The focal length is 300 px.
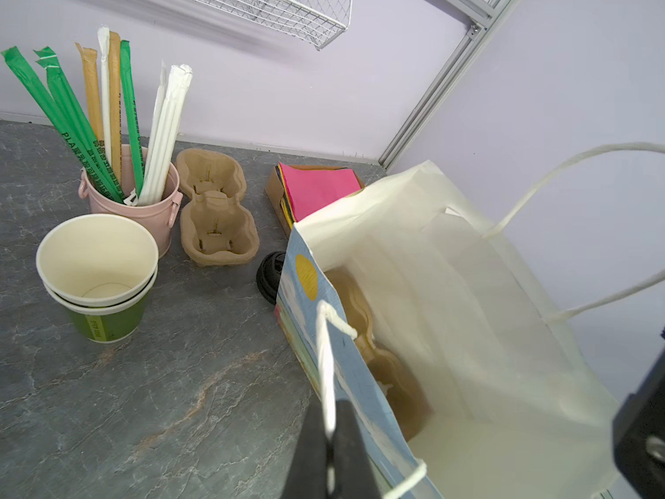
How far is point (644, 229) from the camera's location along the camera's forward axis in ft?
1.73

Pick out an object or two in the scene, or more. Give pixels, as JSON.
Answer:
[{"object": "paper bag", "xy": [468, 303]}, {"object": "brown pulp carrier", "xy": [390, 370]}]

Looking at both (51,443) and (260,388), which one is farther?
(260,388)

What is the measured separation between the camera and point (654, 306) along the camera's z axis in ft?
1.72

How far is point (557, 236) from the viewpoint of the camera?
62.2 cm

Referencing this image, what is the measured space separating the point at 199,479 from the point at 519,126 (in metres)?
0.81

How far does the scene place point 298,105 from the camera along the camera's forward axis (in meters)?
0.66

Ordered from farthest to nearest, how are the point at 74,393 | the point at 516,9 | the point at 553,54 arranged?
1. the point at 516,9
2. the point at 553,54
3. the point at 74,393

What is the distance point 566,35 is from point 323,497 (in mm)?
817

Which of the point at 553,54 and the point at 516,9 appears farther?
the point at 516,9

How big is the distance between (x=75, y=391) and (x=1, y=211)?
236 millimetres

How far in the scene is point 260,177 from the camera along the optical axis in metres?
0.61

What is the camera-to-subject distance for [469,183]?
0.75m

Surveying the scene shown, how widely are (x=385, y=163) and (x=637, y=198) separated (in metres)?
0.57

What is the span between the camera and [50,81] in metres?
0.26

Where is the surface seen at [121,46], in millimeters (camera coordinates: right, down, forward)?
(-225, -201, 310)

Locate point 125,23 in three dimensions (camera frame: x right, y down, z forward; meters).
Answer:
(-0.305, -0.310, 0.428)

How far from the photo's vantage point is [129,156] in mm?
360
